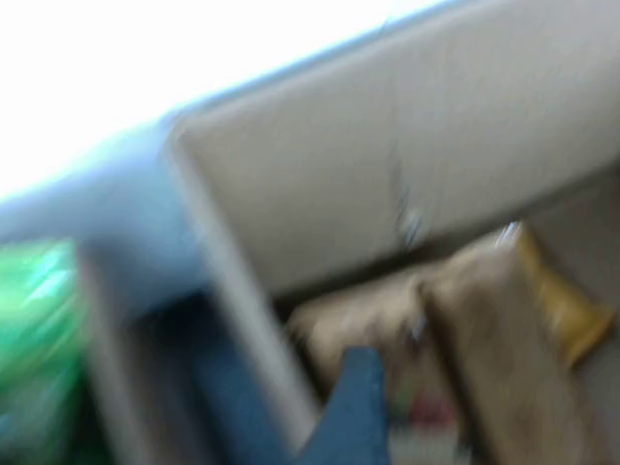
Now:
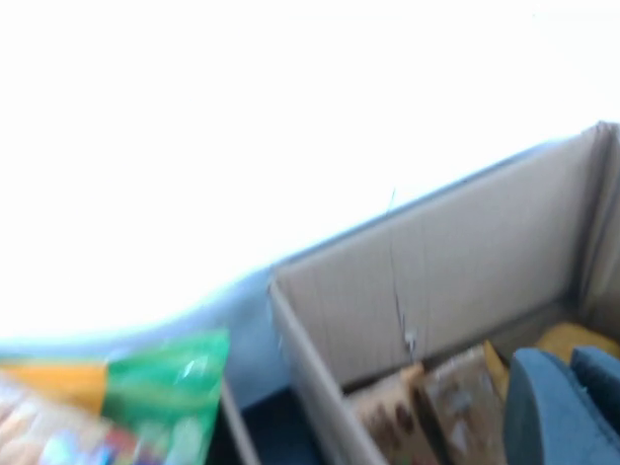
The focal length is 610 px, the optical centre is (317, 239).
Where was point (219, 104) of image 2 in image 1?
out of view
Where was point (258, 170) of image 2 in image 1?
out of view
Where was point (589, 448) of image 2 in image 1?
on the gripper
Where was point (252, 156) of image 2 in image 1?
out of view
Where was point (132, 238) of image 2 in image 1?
out of view
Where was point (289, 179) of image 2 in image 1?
out of view
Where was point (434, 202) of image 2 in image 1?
out of view
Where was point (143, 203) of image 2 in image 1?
out of view
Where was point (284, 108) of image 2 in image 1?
out of view
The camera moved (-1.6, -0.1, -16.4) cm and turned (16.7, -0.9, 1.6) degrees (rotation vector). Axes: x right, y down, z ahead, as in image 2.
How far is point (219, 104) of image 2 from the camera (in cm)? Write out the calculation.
In image 1: out of view, so can't triangulate
Depth ≈ 32.2 cm
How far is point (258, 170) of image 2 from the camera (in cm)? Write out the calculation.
In image 1: out of view, so can't triangulate
Depth ≈ 35.8 cm
